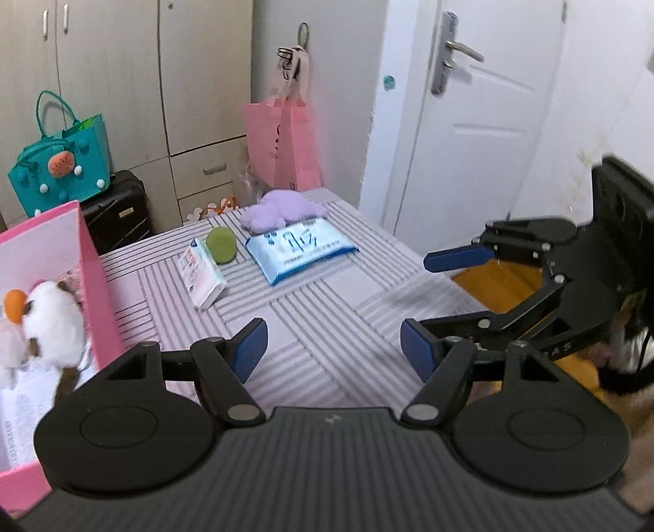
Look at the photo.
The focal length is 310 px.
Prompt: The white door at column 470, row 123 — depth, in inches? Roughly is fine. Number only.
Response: 31

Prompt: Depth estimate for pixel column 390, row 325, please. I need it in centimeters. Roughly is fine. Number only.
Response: 32

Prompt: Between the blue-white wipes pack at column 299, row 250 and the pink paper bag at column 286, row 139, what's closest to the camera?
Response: blue-white wipes pack

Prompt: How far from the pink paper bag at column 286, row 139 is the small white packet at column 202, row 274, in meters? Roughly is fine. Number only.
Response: 0.58

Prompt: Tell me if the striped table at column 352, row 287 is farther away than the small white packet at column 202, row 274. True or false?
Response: True

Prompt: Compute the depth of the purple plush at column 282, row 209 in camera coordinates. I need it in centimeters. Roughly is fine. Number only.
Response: 42

